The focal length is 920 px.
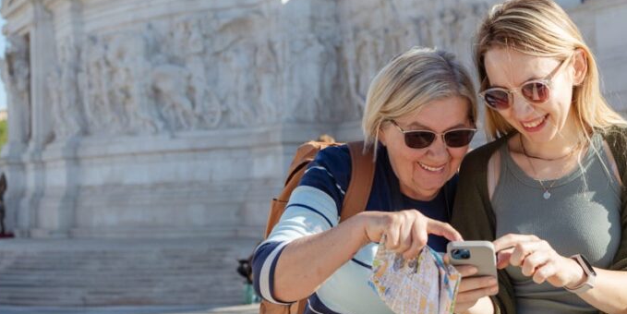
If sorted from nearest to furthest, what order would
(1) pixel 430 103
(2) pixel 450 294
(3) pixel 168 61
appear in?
(2) pixel 450 294 < (1) pixel 430 103 < (3) pixel 168 61

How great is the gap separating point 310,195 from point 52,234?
21.4 meters

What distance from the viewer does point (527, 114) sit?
2.13 m

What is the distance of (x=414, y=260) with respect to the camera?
6.05ft

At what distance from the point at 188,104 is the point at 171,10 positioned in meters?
2.22

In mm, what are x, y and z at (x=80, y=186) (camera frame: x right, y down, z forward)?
(-5733, 721, 22841)

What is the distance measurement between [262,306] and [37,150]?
23.7 metres

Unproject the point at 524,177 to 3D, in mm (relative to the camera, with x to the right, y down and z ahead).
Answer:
(504, 50, 2187)

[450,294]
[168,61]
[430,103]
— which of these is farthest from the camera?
[168,61]

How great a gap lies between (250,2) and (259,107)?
233 centimetres

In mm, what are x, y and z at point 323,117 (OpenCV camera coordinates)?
(219, -838, 19710)

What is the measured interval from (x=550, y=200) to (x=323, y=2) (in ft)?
59.1

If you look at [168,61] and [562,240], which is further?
[168,61]

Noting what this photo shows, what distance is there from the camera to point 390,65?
2224 mm

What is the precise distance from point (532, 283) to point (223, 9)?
18.9m

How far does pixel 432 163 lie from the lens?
2.20 metres

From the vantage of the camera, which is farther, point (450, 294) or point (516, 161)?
point (516, 161)

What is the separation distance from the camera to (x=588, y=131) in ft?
7.18

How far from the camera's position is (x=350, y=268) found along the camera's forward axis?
219 cm

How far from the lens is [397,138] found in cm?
220

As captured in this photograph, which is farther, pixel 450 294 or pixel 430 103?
pixel 430 103

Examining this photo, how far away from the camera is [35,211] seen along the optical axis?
947 inches

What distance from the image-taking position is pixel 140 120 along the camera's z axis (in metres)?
21.5
